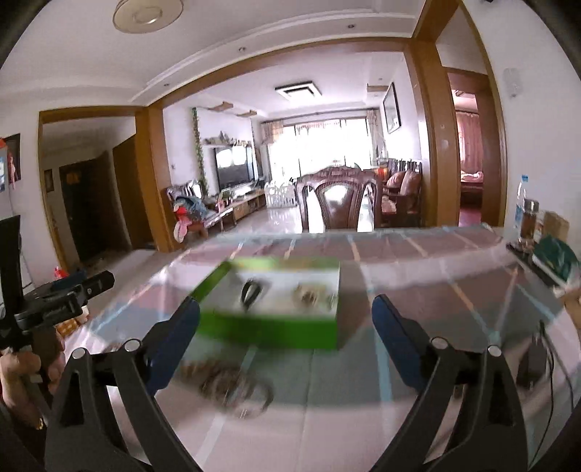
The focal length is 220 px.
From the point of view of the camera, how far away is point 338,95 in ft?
14.003

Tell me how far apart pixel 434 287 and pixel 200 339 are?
0.491 metres

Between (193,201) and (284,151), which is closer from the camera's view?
(193,201)

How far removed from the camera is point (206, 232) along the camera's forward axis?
10.352ft

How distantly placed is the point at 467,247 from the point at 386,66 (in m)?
3.413

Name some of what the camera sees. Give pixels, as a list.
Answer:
- book [545, 240]
- pale bracelet [309, 296]

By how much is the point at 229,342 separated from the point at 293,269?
218 mm

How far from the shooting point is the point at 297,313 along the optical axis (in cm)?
40.9

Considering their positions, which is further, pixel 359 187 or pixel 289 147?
pixel 289 147

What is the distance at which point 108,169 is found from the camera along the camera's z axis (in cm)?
315.2

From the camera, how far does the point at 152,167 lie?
278.9 centimetres

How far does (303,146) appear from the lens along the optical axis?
5.656 meters

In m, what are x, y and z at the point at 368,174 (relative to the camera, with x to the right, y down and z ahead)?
(0.401, -0.308, 1.027)

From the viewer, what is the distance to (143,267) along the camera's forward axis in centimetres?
274.4

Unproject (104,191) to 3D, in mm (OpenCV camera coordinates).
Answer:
(-3671, -908, 3303)

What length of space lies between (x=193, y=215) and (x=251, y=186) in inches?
105.49

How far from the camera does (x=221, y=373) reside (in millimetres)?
285

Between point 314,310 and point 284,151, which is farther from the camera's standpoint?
point 284,151
